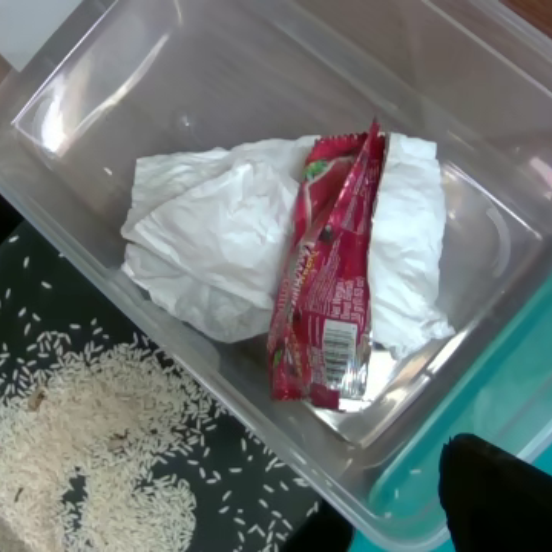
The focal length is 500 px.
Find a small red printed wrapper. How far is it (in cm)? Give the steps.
Pixel: (321, 315)
Edge pixels: (314, 404), (334, 136)
Span in the image = sqrt((334 - 314)**2 + (404 - 136)**2) = 269 px
Actual span ~ 13.0 cm
Distance = focal length * actual span / span in the image = 500 * 13.0 / 269 = 24.2 cm
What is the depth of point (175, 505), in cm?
28.9
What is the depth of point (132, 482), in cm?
29.3
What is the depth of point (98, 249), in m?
0.24
